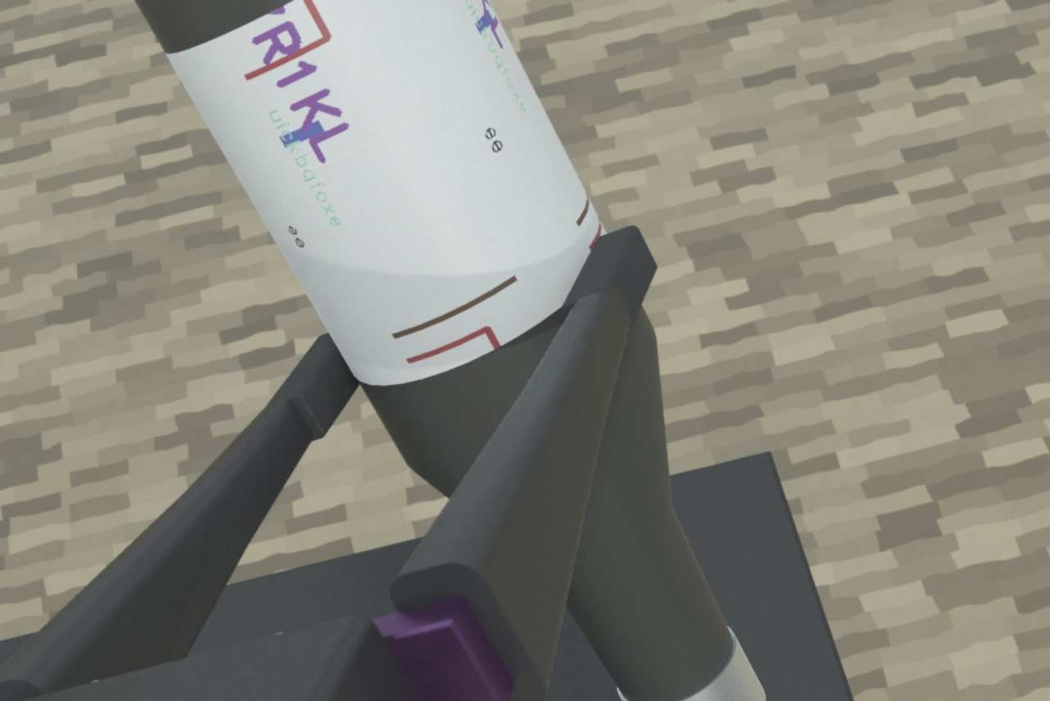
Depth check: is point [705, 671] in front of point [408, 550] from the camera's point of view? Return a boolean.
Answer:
true
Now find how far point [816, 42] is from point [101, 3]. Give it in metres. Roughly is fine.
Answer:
distance from point [101, 3] to point [816, 42] is roughly 0.8 m
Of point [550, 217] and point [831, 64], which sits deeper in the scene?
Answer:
Ranking point [550, 217] and point [831, 64] by depth, the farther comes out as point [831, 64].
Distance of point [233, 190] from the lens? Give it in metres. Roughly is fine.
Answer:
From where the picture was taken, point [233, 190] is about 1.7 m away.
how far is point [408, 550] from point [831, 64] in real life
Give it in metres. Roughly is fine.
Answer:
The segment joining point [831, 64] and point [408, 550] has a length of 1.2 m.
